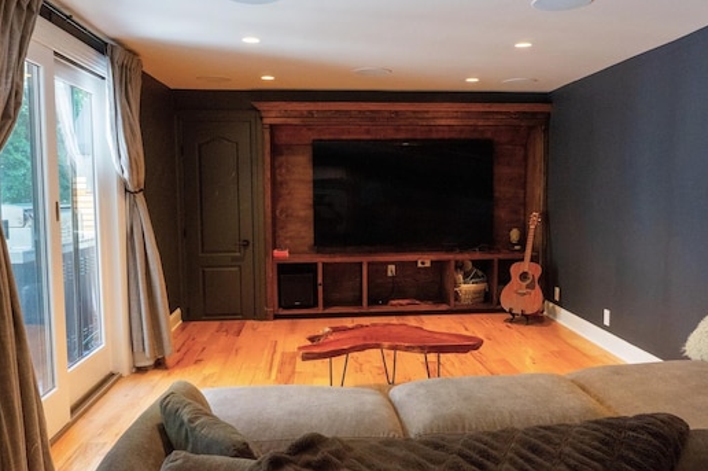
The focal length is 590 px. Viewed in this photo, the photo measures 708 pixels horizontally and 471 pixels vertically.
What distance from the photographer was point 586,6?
9.80 feet

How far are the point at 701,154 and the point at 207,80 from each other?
3.89m

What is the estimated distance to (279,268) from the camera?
590cm

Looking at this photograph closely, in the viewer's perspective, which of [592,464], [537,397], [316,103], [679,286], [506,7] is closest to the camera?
[592,464]

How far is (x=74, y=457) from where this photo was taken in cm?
295

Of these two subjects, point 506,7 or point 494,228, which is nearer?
point 506,7

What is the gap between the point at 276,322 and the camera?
5749mm

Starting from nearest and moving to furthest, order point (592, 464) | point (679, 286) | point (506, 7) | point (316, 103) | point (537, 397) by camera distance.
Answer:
point (592, 464), point (537, 397), point (506, 7), point (679, 286), point (316, 103)

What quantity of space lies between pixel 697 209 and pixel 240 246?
3941 mm

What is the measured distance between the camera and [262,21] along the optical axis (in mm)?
3289

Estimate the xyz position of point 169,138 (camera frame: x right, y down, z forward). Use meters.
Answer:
(-1.72, -0.91, 5.54)

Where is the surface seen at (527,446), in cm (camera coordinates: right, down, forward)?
(36, 44, 121)

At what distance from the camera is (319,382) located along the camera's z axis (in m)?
3.91

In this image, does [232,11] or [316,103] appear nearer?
[232,11]

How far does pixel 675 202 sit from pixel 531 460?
3.17m

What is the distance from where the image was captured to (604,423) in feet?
4.22

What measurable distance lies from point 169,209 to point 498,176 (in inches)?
131

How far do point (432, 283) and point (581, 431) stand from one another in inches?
199

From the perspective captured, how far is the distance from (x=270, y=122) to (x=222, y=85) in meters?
0.55

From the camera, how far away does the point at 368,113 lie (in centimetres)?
571

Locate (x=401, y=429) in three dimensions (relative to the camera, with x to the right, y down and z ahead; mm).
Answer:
(166, 674, 2042)

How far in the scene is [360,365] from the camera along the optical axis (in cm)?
430

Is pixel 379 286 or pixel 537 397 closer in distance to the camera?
pixel 537 397
